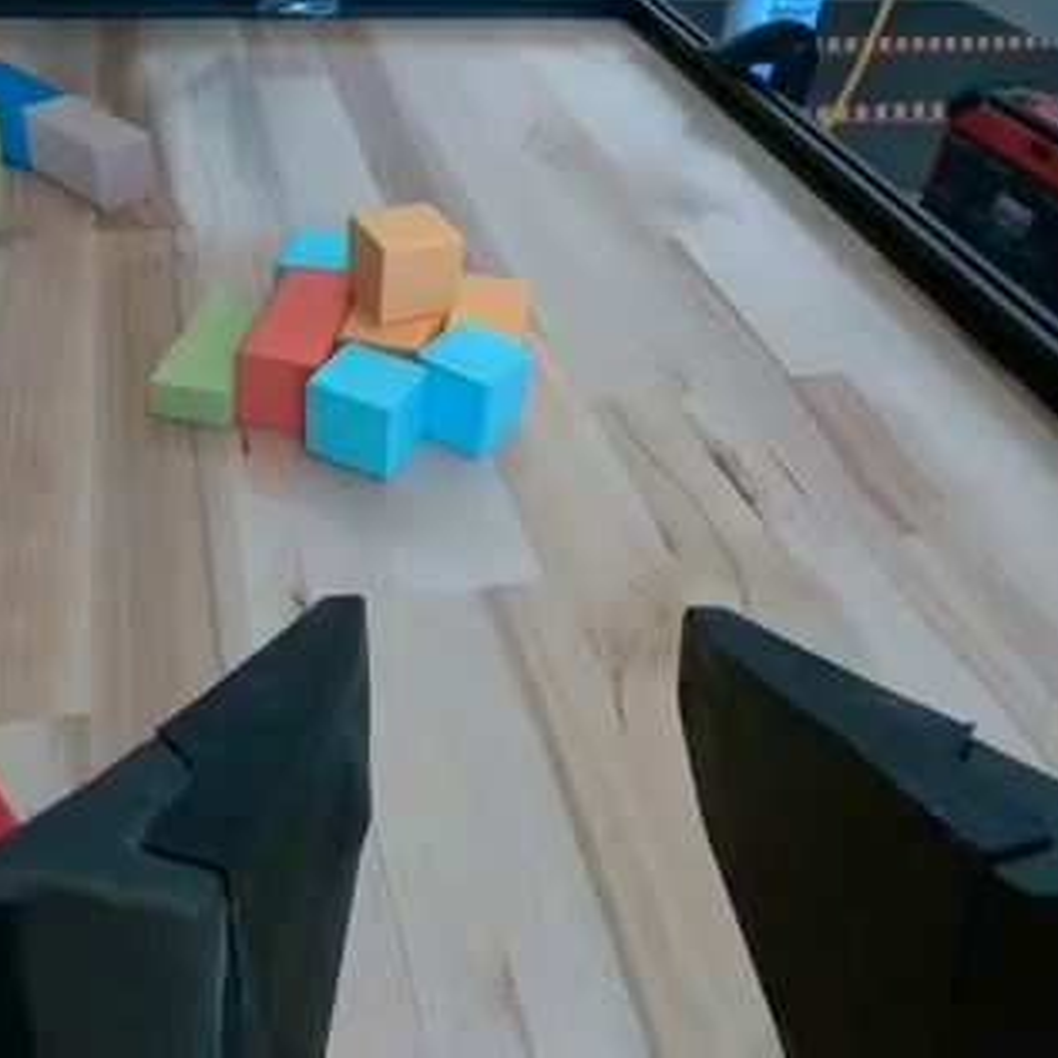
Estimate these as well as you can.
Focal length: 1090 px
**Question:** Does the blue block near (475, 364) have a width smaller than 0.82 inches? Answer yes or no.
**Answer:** No

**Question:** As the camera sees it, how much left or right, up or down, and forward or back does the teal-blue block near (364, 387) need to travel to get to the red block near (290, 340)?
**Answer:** 1.0 inches left, 0.7 inches up and 0.6 inches forward

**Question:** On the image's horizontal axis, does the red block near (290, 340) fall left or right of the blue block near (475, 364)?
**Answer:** Left

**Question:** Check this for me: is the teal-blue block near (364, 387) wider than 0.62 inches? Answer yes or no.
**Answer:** Yes

